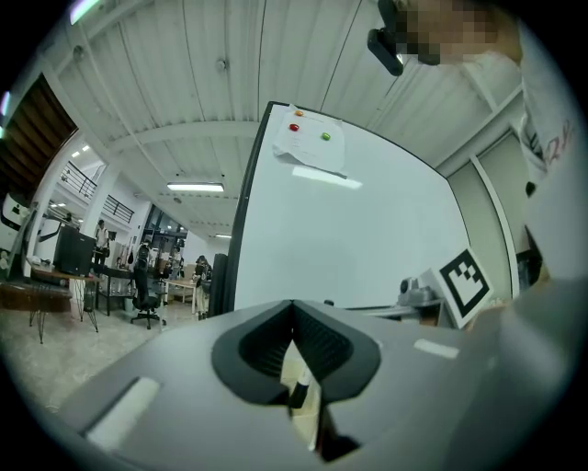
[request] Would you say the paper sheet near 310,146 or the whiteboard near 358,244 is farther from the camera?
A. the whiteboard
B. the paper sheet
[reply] B.
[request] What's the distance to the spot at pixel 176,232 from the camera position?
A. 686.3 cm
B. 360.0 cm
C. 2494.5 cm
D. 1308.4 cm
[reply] B.
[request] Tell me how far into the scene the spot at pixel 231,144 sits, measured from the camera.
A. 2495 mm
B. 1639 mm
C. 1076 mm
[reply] B.
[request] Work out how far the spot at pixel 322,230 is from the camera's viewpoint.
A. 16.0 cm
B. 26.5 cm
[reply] B.
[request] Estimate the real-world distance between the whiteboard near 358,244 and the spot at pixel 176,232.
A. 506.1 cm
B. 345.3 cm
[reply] A.
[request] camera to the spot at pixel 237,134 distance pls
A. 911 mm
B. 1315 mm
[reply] B.
